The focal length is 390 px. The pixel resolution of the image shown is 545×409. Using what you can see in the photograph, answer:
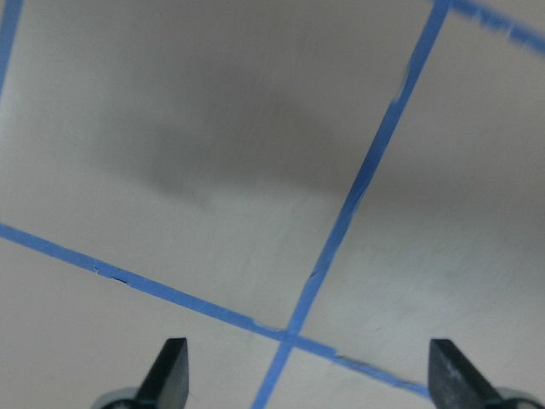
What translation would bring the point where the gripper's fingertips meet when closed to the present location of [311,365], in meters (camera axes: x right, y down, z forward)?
(0.017, 0.072, 0.162)

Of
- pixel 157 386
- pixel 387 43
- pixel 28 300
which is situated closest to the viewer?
pixel 157 386

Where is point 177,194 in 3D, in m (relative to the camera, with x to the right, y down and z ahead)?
(-0.072, -0.008, 0.292)

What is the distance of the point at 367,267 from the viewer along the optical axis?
0.303 metres

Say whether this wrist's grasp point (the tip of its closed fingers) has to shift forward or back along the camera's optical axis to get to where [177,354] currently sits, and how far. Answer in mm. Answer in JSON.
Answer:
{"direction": "back", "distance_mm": 27}

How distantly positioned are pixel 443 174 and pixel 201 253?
0.621 feet

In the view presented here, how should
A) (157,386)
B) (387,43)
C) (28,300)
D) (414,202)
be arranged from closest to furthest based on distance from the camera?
(157,386), (387,43), (414,202), (28,300)

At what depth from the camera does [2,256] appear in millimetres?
305

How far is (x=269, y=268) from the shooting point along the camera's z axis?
30.2cm

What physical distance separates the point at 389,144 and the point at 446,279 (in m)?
0.115

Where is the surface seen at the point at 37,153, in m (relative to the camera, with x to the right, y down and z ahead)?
(-0.173, -0.038, 0.288)

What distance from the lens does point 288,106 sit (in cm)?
27.9

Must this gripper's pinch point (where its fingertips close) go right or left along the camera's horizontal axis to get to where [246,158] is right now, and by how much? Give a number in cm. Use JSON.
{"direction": "left", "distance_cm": 3.3}

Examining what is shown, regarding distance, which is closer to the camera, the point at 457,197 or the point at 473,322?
the point at 457,197

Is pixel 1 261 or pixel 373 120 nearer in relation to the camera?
pixel 373 120

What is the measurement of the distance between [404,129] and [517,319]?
7.14 inches

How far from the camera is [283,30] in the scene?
0.885 feet

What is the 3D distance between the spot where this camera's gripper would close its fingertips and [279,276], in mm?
144

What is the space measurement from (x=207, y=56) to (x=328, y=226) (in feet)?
0.486

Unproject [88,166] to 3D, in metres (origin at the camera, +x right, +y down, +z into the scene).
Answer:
(-0.136, -0.029, 0.289)

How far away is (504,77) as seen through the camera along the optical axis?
0.907 feet

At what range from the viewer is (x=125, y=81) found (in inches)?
10.89

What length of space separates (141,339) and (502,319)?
0.291m

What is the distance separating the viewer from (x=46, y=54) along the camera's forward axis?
10.71 inches

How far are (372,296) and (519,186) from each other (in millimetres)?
136

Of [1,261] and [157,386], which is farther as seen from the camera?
[1,261]

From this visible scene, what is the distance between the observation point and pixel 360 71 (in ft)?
0.901
